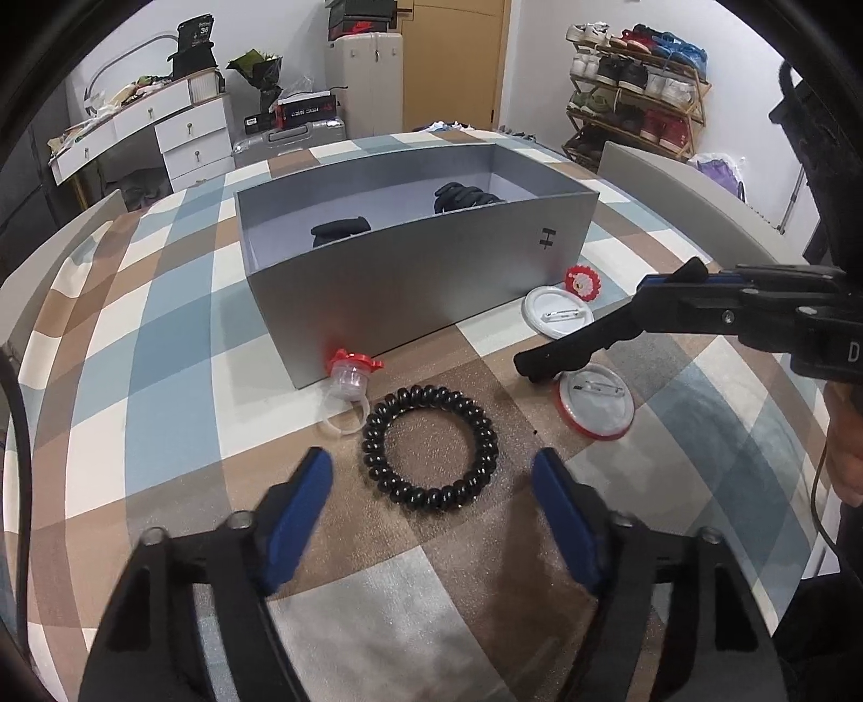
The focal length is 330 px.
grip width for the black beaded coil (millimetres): 49
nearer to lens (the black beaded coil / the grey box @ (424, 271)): black beaded coil
